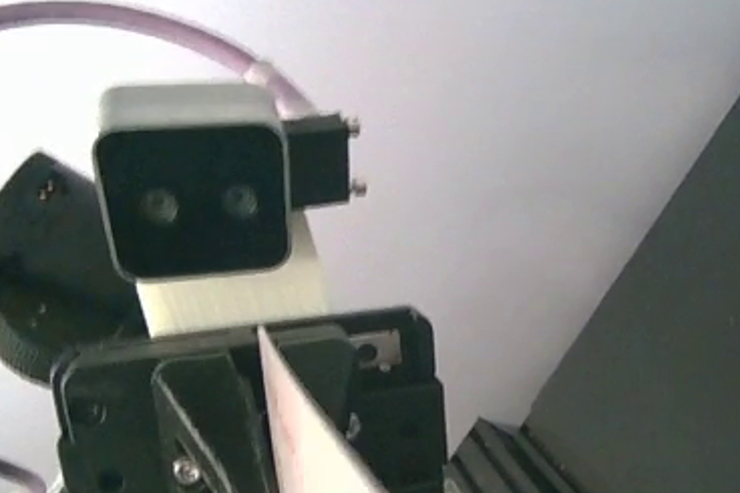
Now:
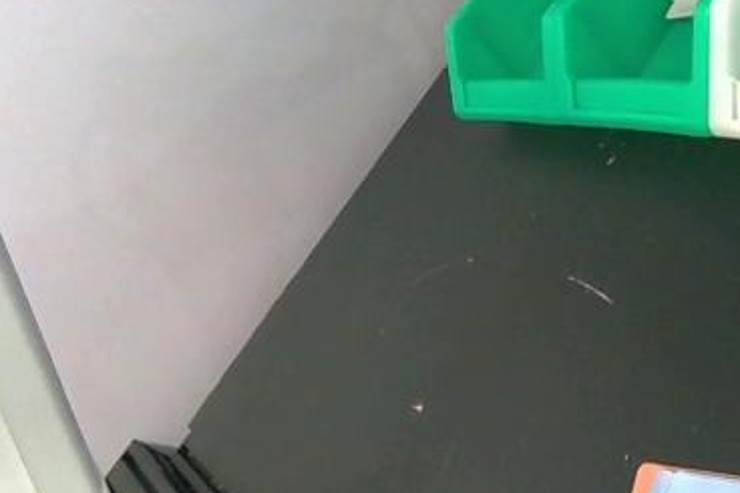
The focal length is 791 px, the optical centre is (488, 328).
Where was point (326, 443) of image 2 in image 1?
[676, 434]
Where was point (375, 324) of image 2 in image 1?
[721, 312]
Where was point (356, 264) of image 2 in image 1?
[696, 249]
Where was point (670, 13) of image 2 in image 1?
out of view
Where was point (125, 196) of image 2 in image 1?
[471, 191]
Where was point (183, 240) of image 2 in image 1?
[522, 230]
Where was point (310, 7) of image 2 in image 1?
out of view
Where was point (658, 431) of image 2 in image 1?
out of view
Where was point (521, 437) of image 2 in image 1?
out of view
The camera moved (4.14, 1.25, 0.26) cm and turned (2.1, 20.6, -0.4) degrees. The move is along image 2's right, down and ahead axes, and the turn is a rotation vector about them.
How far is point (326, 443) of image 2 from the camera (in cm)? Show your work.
Same point in image 1: (676, 434)
Lens distortion: small
Corrected for the turn = (676, 434) rotated by (-2.1, -20.6, 0.4) degrees = (387, 462)
Shift in x = 387 − 326 = 61 px
Pixels from centre = 387 − 488 = -101 px
Depth = (focal length × move right − pixels from centre × move ahead) ÷ shift = (791 × 4.14 − (-101) × 0.26) ÷ 61 = (3274.74 − (-26.26)) ÷ 61 = 3301 ÷ 61 = 54.1 cm
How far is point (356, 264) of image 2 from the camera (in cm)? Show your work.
Same point in image 1: (696, 249)
Lens distortion: small
Corrected for the turn = (696, 249) rotated by (-2.1, -20.6, 0.4) degrees = (407, 281)
Shift in x = 407 − 356 = 51 px
Pixels from centre = 407 − 488 = -81 px
Depth = (focal length × move right − pixels from centre × move ahead) ÷ shift = (791 × 4.14 − (-81) × 0.26) ÷ 51 = (3274.74 − (-21.06)) ÷ 51 = 3295.8 ÷ 51 = 64.6 cm
